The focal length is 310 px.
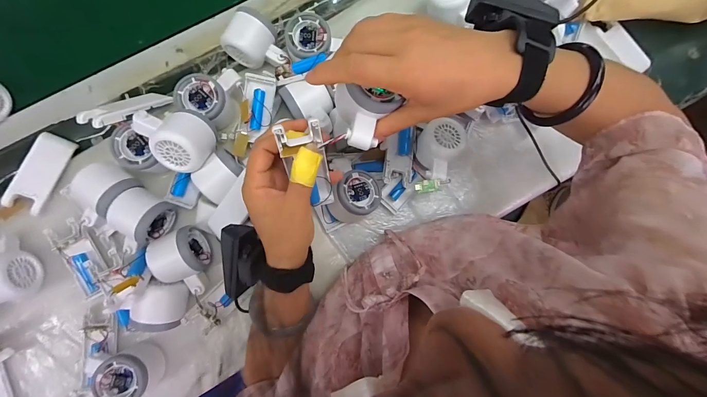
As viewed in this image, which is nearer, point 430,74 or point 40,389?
point 430,74

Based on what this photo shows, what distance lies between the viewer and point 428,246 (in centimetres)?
35.8

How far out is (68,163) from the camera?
1.362ft

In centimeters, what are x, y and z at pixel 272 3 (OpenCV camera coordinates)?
(-11.7, -28.1, 45.3)

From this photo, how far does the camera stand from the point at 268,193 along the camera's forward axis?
10.87 inches

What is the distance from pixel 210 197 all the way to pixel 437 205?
300 millimetres

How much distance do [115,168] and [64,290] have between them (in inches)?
6.82

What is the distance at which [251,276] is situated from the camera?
305 mm

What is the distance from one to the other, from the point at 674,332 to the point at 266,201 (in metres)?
0.290

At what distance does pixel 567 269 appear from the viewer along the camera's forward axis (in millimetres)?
236

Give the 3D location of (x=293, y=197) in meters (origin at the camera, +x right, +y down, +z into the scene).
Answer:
(-0.052, -0.001, 0.271)

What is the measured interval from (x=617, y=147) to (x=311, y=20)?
36.2 cm

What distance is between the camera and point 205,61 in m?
0.445

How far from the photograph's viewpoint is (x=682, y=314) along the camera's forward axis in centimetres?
18.4

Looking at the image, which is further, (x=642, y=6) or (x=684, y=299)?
(x=642, y=6)

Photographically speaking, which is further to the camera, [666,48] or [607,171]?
[666,48]

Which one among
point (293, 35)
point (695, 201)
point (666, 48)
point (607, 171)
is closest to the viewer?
point (695, 201)

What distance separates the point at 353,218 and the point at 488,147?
0.223m

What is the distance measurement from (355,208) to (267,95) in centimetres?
18.9

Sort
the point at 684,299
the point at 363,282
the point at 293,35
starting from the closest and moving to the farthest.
the point at 684,299, the point at 363,282, the point at 293,35

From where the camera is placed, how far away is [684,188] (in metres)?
0.245

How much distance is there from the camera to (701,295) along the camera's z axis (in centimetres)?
18.3

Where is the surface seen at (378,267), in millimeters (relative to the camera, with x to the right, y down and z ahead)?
(29, 80, 362)
